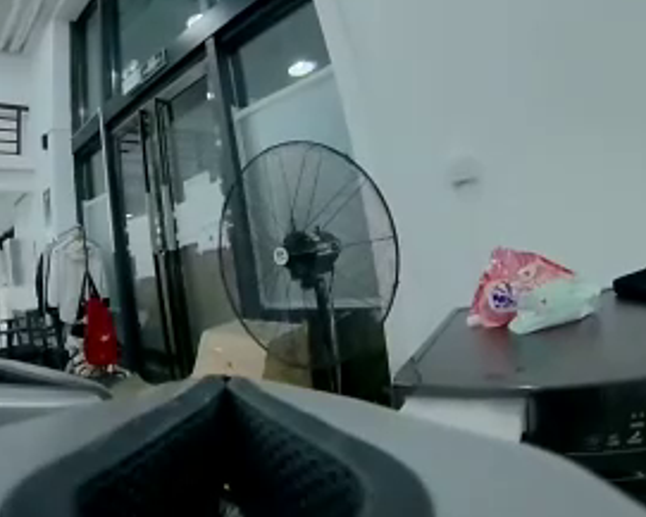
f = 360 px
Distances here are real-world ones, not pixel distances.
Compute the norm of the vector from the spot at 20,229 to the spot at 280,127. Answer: 4.34 meters
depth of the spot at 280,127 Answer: 2.09 meters
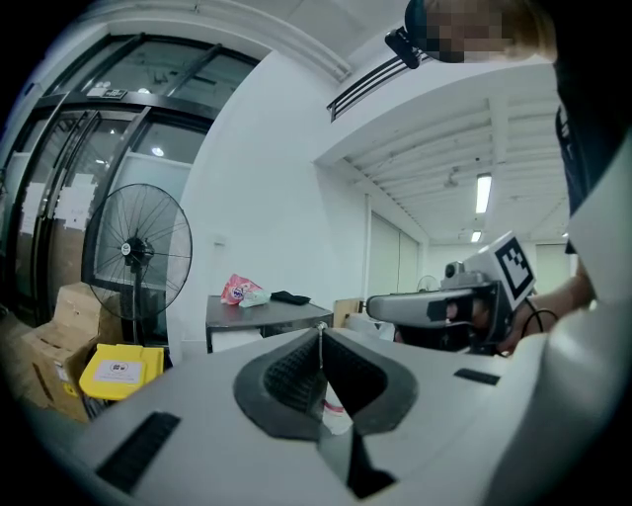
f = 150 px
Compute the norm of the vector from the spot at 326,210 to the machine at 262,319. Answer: 1.55 meters
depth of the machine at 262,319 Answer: 0.57 meters
